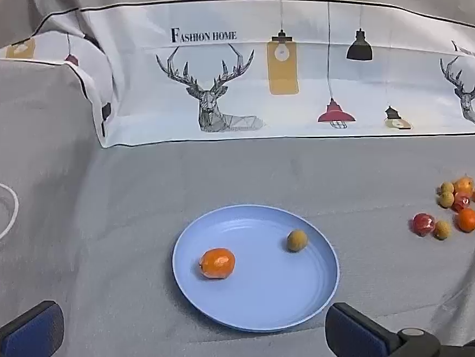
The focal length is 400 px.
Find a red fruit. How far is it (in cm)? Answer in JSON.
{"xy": [424, 224], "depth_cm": 52.2}
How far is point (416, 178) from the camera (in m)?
0.629
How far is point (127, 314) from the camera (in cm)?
43.7
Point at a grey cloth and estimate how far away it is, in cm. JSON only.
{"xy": [102, 219], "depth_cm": 55.8}
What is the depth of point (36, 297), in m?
0.376
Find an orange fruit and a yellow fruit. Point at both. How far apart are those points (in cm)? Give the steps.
Orange fruit: at (216, 263), depth ≈ 46.5 cm
Yellow fruit: at (297, 238), depth ≈ 49.6 cm
Difference across the image ≈ 10.7 cm
Depth difference = 49.6 − 46.5 = 3.1 cm
Straight-line distance = √(difference across the image² + depth difference²) = √(10.7² + 3.1²) = 11.1 cm
